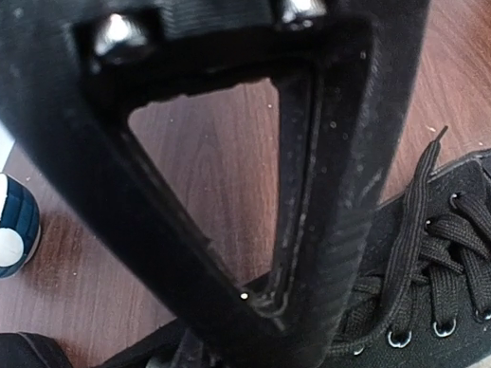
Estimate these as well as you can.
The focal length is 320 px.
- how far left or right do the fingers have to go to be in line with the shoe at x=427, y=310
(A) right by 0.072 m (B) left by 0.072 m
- (A) right by 0.072 m
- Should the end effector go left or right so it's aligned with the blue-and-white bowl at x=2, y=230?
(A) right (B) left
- (B) left
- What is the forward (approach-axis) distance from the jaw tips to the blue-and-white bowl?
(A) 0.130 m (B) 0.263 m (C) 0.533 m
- (A) 0.130 m
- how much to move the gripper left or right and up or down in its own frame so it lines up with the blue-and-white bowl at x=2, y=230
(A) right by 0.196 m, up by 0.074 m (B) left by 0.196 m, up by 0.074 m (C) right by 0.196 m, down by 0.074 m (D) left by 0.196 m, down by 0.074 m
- (D) left by 0.196 m, down by 0.074 m
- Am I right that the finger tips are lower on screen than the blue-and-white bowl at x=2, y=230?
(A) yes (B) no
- (A) yes
